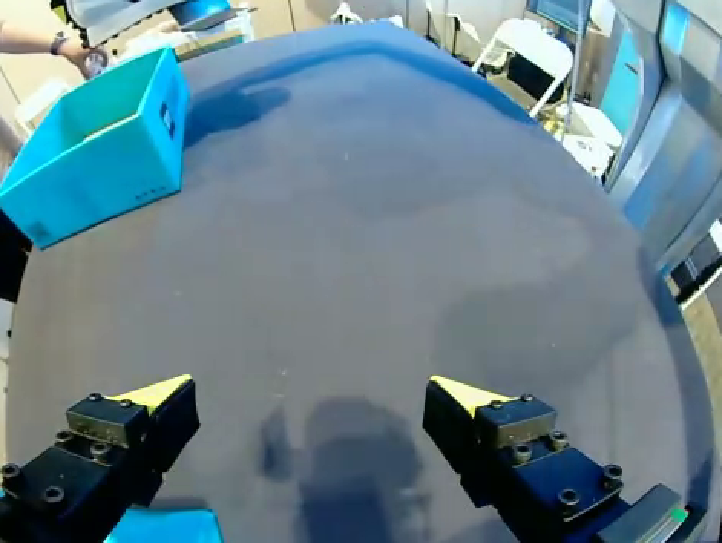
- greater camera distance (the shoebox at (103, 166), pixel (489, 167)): pixel (489, 167)
